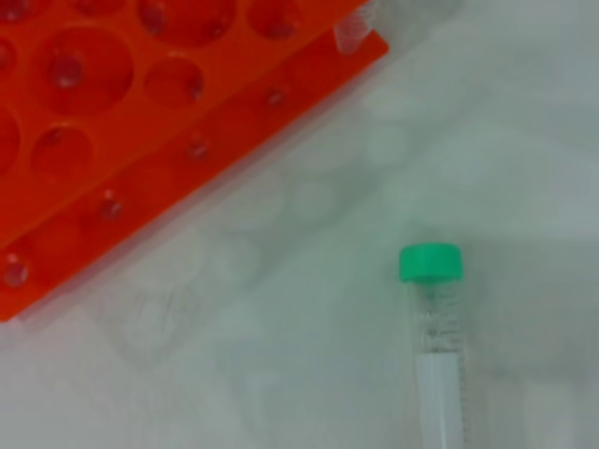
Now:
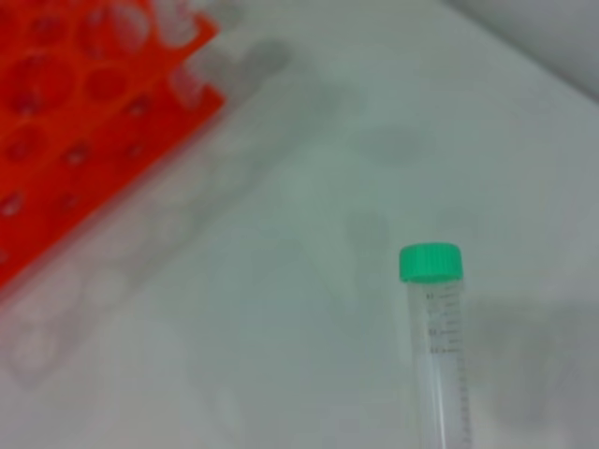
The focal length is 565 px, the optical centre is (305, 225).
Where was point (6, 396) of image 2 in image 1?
[111, 378]
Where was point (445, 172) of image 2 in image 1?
out of view
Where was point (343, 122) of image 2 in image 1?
[527, 93]
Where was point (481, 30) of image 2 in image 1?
out of view
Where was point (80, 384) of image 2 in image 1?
[199, 376]
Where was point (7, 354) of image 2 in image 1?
[116, 327]
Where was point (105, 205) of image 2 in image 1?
[237, 161]
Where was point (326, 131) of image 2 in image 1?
[505, 102]
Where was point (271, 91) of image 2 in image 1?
[442, 42]
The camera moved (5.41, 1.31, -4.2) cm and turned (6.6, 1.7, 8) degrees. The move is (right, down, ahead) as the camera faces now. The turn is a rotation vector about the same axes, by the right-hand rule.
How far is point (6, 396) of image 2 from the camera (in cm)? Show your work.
Same point in image 1: (111, 378)
Lens distortion: small
Corrected for the turn = (111, 378) rotated by (-6.6, -1.7, -8) degrees = (113, 481)
Parallax in x = 113 − 6 = 107 px
Pixels from centre = 113 − 305 = -192 px
Depth = (focal length × move right − pixels from centre × move ahead) / parallax = (565 × 5.41 − (-192) × (-4.2)) / 107 = (3056.65 − 806.4) / 107 = 2250.25 / 107 = 21.0 cm
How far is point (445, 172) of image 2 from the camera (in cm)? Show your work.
Same point in image 1: out of view, so can't triangulate
Depth by eye ≈ 26.1 cm
